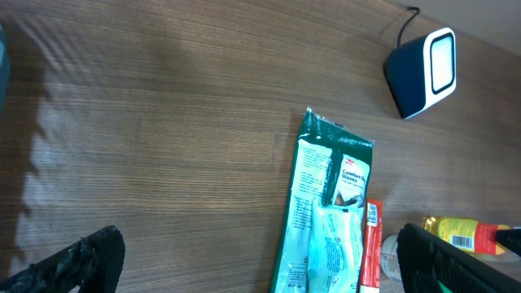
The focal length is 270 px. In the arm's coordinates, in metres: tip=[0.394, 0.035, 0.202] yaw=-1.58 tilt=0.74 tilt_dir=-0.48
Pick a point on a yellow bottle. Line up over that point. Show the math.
Yellow bottle: pixel (467, 233)
Going straight down, the gripper lands at: (185, 209)
Gap right in the image ≈ 0.400 m
Gap up in the image ≈ -0.034 m
Image right, in the arm's axes = (cos(yaw), sin(yaw)) = (cos(-1.58), sin(-1.58)) = (-0.009, -1.000)
Image up, in the arm's axes = (-sin(yaw), cos(yaw)) = (1.000, -0.009)
Move = gap right × image right + gap up × image up = 0.400 × (-0.009, -1.000) + (-0.034) × (1.000, -0.009) = (-0.038, -0.400) m
Goal = tip + move = (0.394, 0.035) + (-0.038, -0.400) = (0.356, -0.365) m
Distance to move = √((-0.038)² + (-0.400)²) = 0.402 m
Lined up already (within 0.02 m)? 0.402 ≥ 0.02, so no
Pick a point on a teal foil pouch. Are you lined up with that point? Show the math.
Teal foil pouch: pixel (334, 153)
Going straight down, the gripper lands at: (185, 209)
Gap right in the image ≈ 0.196 m
Gap up in the image ≈ 0.077 m
Image right, in the arm's axes = (cos(yaw), sin(yaw)) = (cos(-1.58), sin(-1.58)) = (-0.009, -1.000)
Image up, in the arm's axes = (-sin(yaw), cos(yaw)) = (1.000, -0.009)
Move = gap right × image right + gap up × image up = 0.196 × (-0.009, -1.000) + 0.077 × (1.000, -0.009) = (0.075, -0.197) m
Goal = tip + move = (0.394, 0.035) + (0.075, -0.197) = (0.469, -0.162) m
Distance to move = √(0.075² + (-0.197)²) = 0.211 m
Lined up (within 0.02 m)? 0.211 ≥ 0.02, so no
